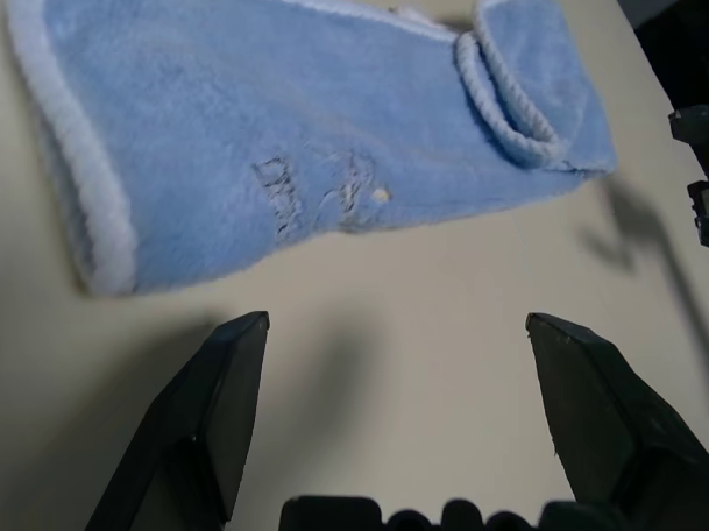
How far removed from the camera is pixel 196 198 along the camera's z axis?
0.111 m

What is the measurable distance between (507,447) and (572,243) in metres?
0.155

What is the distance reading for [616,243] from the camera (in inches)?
13.66

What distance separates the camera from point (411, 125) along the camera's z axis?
19.1 cm

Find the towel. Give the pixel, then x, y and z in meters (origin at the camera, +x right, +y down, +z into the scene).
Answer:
(297, 142), at (-0.016, -0.035, 0.131)

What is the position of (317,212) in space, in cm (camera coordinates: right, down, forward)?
(-1.1, -1.5, 13.6)

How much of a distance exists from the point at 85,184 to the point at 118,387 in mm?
51

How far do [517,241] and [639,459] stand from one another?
0.197 metres

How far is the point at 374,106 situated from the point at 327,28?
35 mm

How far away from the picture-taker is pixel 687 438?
71mm

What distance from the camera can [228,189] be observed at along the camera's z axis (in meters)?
0.117

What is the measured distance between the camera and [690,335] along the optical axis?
394 millimetres

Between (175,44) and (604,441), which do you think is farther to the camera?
(175,44)

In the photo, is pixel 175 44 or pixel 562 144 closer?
pixel 175 44

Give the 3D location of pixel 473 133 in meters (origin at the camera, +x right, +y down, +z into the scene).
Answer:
(0.056, -0.062, 0.217)

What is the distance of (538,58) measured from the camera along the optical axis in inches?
9.39

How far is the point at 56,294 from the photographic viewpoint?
0.112 meters

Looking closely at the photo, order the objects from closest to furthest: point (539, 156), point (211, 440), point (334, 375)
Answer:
point (211, 440) → point (334, 375) → point (539, 156)
